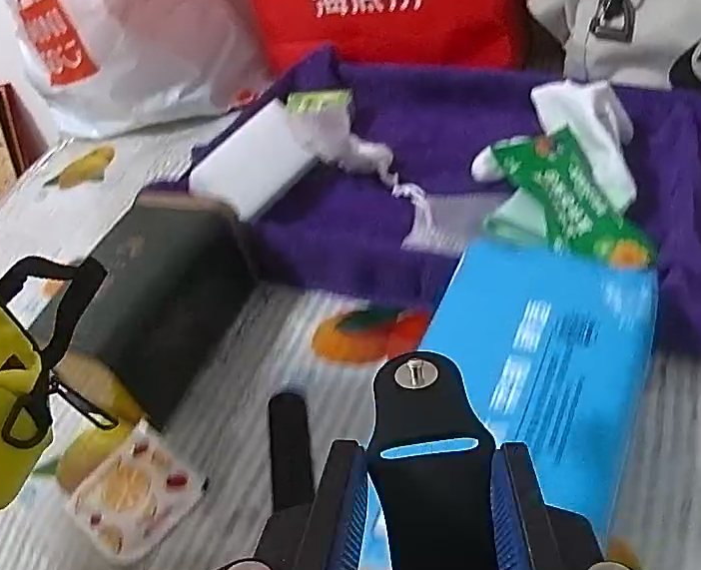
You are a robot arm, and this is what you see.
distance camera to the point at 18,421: 7.1 in
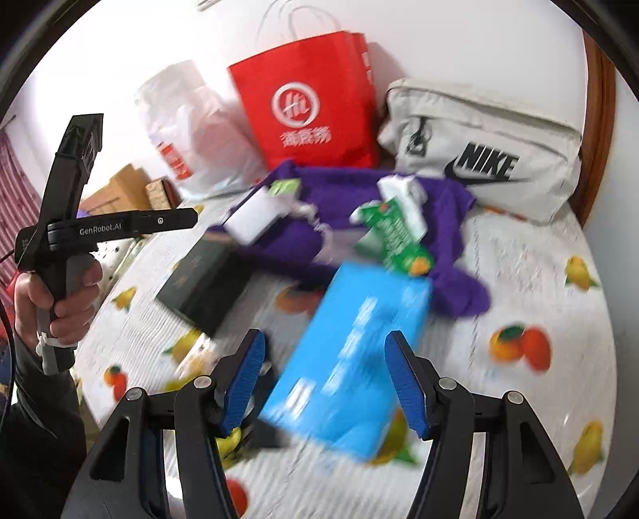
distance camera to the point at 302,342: 7.5 in
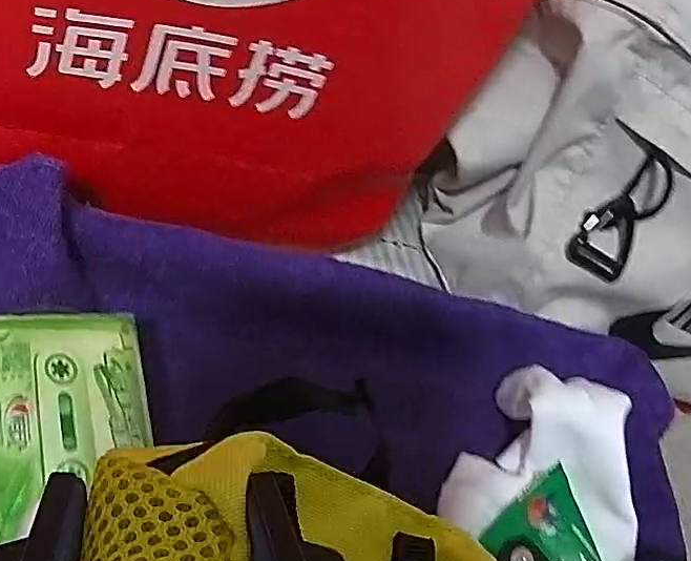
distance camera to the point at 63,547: 3.3 in
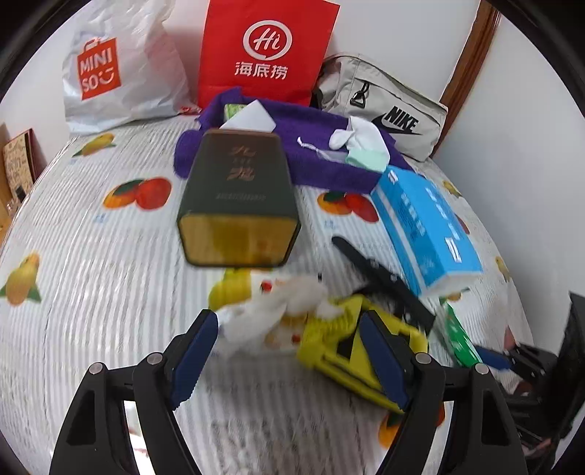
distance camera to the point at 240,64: 11.2 in
